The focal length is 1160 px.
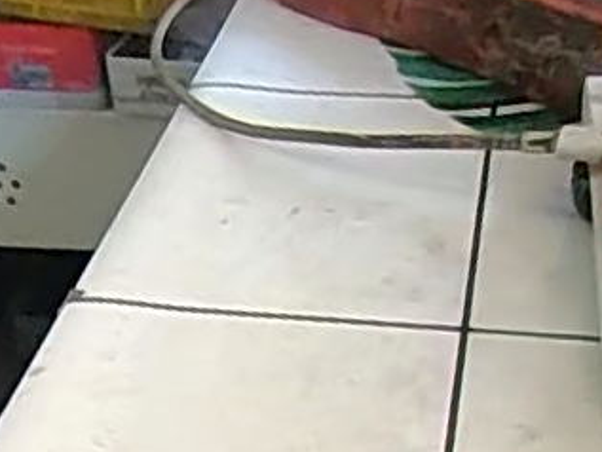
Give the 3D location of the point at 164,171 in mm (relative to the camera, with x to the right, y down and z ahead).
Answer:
(-42, -16, 363)

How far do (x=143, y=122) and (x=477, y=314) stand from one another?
1.436ft

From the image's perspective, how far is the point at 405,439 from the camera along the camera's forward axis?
255mm

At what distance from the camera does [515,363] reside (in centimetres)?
27.8

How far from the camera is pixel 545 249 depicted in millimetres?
310

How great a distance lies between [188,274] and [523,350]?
0.297ft

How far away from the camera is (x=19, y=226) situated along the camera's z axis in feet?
2.463

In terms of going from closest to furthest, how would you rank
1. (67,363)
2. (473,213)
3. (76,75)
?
(67,363), (473,213), (76,75)

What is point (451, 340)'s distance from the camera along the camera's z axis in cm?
28.6

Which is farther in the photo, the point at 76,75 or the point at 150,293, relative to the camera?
the point at 76,75

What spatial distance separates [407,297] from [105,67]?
42.4 cm

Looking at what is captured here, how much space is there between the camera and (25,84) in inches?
27.88

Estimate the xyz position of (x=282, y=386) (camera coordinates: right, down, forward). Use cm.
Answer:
(-0.5, 3.8, 27.4)

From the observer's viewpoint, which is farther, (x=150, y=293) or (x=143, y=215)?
(x=143, y=215)

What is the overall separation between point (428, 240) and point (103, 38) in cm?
39.9

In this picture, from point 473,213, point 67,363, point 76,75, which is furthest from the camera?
point 76,75

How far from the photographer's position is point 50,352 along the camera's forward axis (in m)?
0.286

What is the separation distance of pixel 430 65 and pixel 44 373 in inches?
7.30

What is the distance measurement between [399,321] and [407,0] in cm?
15.2

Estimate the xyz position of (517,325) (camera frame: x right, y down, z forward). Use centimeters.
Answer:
(5.4, 2.5, 28.7)

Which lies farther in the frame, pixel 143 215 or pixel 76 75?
pixel 76 75

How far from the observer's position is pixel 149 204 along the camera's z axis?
1.136ft

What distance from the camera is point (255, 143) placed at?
1.196 feet
